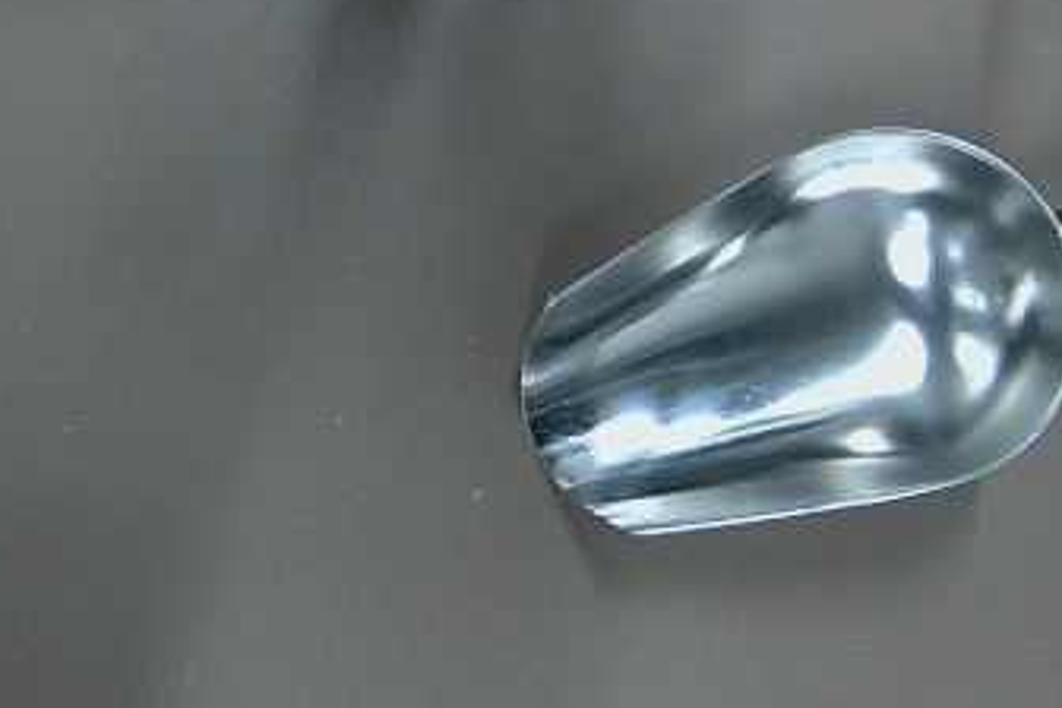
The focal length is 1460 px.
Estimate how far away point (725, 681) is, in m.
0.406
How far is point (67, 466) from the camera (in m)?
0.402
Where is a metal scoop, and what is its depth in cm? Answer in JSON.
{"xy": [854, 327], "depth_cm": 39.9}
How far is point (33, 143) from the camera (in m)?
0.420
